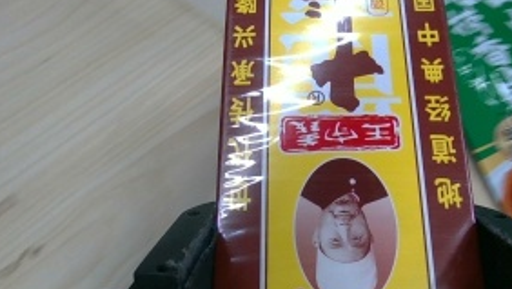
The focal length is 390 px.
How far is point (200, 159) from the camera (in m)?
0.180
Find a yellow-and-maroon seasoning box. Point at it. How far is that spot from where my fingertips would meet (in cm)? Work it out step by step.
Where the fingertips would meet: pixel (342, 228), depth: about 11.2 cm
Yellow-and-maroon seasoning box: pixel (347, 282), depth: about 8.4 cm
Forward = object depth - fingertip depth = 8.4 - 11.2 = -2.8 cm
Right of the fingertips: about -0.2 cm
Down from the fingertips: about 1.0 cm
Straight-line distance = sqrt(forward^2 + right^2 + down^2) = sqrt((-2.8)^2 + (-0.2)^2 + 1.0^2) = 3.0 cm
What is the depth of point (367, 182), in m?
0.090
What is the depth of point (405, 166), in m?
0.091
